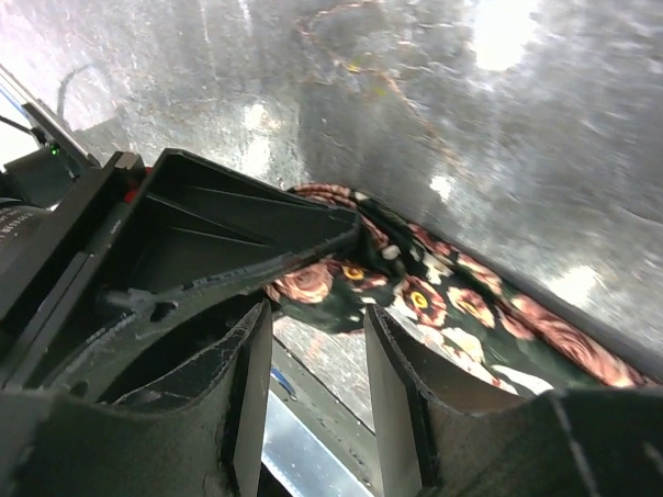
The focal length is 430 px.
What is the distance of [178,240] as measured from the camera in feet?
0.523

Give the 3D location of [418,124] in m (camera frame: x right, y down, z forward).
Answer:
(0.028, -0.039, 0.136)

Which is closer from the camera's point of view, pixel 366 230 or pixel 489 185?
pixel 489 185

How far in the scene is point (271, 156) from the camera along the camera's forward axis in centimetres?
20.6

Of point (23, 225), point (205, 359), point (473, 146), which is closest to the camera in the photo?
point (205, 359)

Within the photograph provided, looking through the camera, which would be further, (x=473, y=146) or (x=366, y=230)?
(x=366, y=230)

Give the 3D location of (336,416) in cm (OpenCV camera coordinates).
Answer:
(0.4, 13.8, 34.9)

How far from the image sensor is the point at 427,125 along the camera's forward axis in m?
0.134

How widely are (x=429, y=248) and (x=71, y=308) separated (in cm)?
12.0

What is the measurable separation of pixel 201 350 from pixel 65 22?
0.884 ft

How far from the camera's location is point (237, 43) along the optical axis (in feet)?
0.578

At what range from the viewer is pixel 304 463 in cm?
52.9

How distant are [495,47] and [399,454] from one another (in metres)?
0.098

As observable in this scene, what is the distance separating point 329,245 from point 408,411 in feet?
0.307

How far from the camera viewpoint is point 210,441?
64mm

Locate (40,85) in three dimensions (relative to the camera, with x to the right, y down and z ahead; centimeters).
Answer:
(-30.1, -16.9, 43.6)

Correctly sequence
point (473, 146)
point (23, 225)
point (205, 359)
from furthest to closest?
1. point (23, 225)
2. point (473, 146)
3. point (205, 359)

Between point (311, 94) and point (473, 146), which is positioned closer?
point (473, 146)

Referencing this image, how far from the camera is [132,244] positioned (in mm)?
149

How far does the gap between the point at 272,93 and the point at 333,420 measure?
28.0cm

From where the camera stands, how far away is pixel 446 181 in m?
0.141

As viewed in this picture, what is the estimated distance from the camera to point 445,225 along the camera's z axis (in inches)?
6.00

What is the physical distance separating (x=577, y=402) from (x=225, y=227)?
0.456 feet
